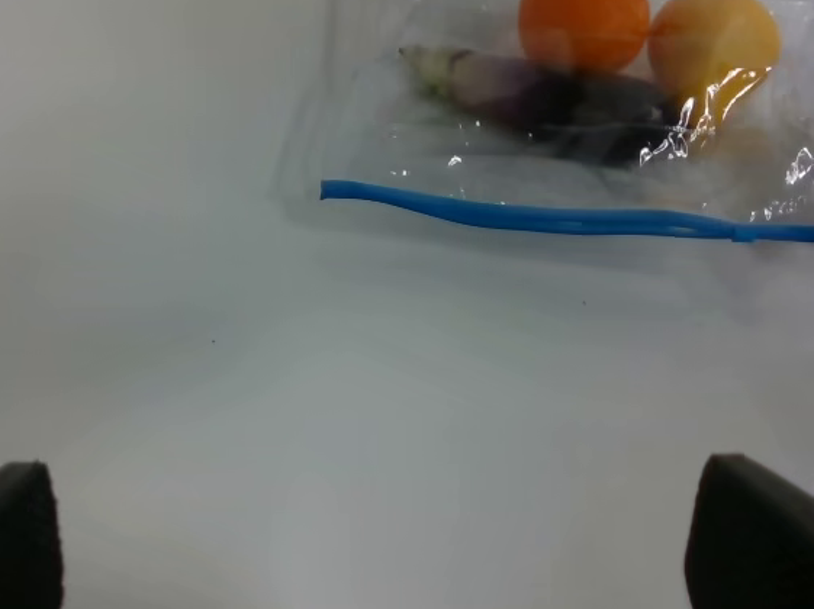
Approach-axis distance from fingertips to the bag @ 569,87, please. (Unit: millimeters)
409 millimeters
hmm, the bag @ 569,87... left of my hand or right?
right
